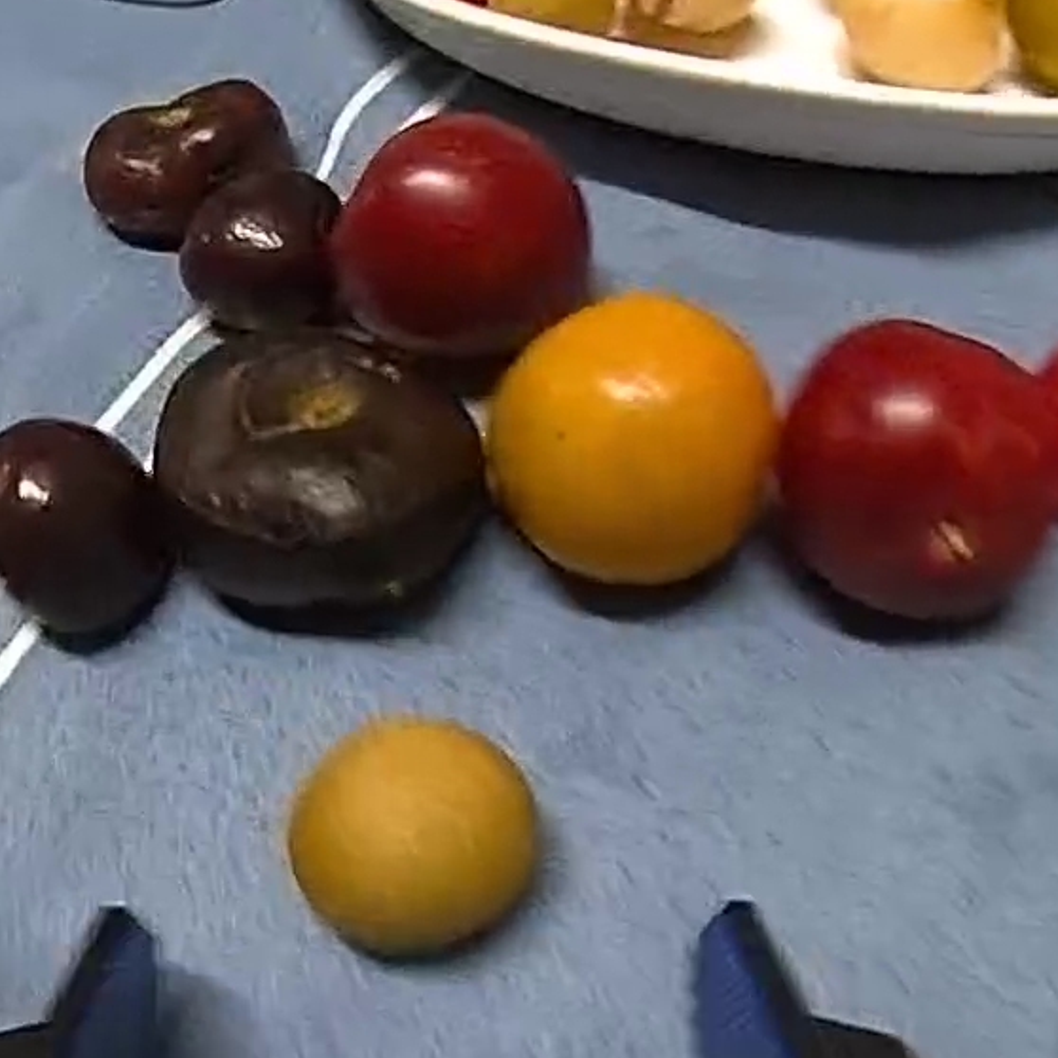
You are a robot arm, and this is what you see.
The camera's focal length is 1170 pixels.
Someone wants to drag the glossy red fruit near [916, 461] to the small yellow round fruit near [410, 831]. Do they drag it right or left in the picture?
1) right
2) left
-> 2) left
The glossy red fruit near [916, 461]: which way does the dark purple fruit near [63, 505] have to move to get there, right or left?
1) right
2) left
-> 1) right
Relative to the small yellow round fruit near [410, 831], where is the white plate near [780, 93] along the camera's left/right, up/down and forward/back axes?
1) right: 6.1 cm, up: 11.1 cm, forward: 5.9 cm
2) right: 6.1 cm, down: 11.1 cm, forward: 5.9 cm
3) left: 6.1 cm, down: 11.1 cm, forward: 5.9 cm
4) left: 6.1 cm, up: 11.1 cm, forward: 5.9 cm
-> 1) right: 6.1 cm, up: 11.1 cm, forward: 5.9 cm
Is a gripper opening of 5 cm too small to fit around the small yellow round fruit near [410, 831]?
1) Yes
2) No
-> 2) No
Compared with the small yellow round fruit near [410, 831], is the dark purple fruit near [63, 505] down or up in the picture?
1) down
2) up
-> 2) up
